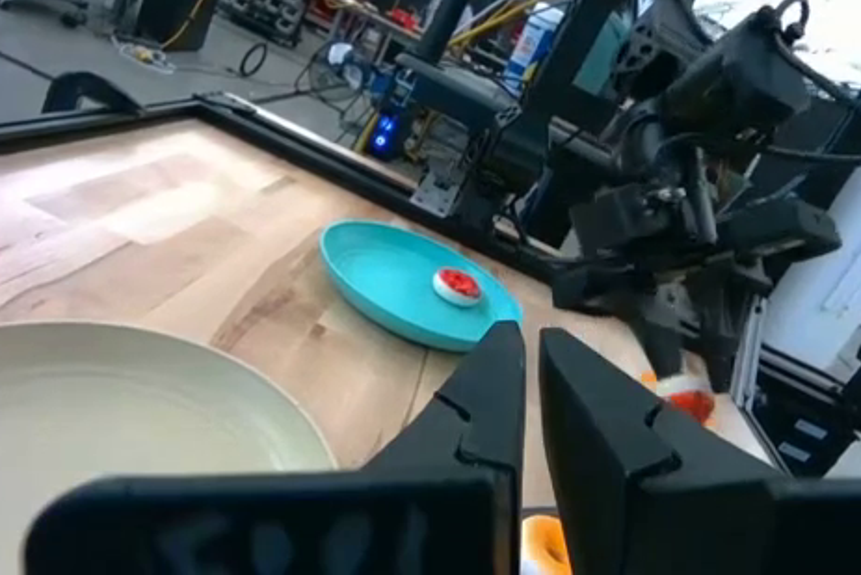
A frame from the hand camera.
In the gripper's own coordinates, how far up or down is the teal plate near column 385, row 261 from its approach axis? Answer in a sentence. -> The up/down move of the end effector in its own frame that lines it up with the teal plate near column 385, row 261 is 12.9 cm down.
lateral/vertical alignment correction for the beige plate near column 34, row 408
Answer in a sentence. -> Before approaching the beige plate near column 34, row 408, the arm must first move 19.0 cm left and 8.7 cm down.
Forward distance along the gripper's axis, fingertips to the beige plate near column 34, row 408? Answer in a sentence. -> In the gripper's forward direction, the gap from the tips to the beige plate near column 34, row 408 measures 10.5 cm.
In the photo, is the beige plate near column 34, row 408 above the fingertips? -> Nope.
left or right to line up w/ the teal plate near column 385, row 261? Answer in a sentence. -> Compared with the jaws, the teal plate near column 385, row 261 is off to the left.
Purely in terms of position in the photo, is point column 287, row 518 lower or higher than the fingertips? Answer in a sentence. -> In the photo, point column 287, row 518 appears lower than the fingertips.
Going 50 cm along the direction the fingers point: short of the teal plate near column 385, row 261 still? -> Nope
